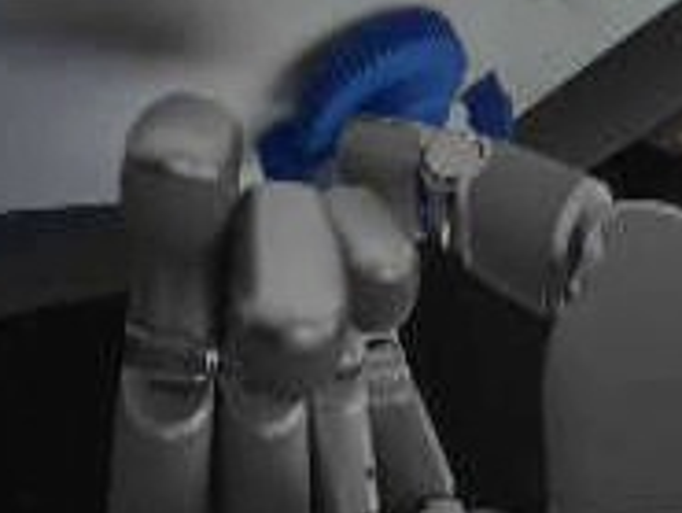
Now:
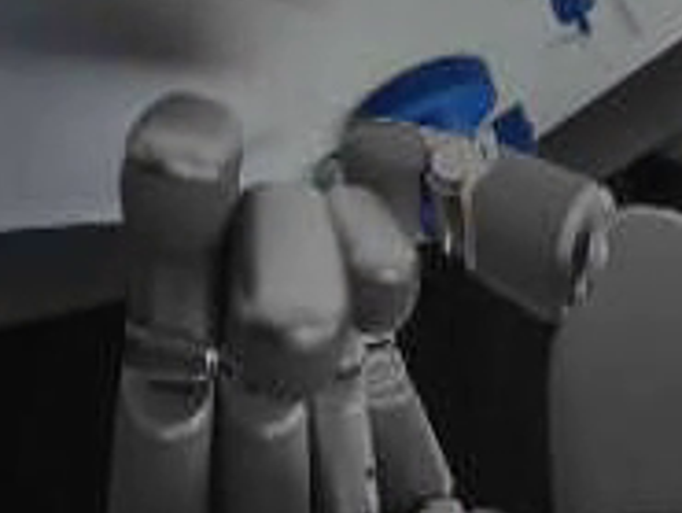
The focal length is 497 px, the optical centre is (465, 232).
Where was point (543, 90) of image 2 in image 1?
[521, 53]
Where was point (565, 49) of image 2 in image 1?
[544, 3]
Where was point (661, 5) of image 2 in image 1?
out of view
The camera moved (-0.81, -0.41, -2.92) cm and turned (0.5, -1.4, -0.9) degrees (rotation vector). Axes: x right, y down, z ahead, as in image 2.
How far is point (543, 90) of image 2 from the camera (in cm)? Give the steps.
Match in image 1: (521, 53)
Lens distortion: too large to triangulate
Depth ≈ 24.2 cm
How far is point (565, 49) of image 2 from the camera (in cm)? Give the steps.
Match in image 1: (544, 3)
Lens distortion: too large to triangulate
Depth ≈ 21.1 cm
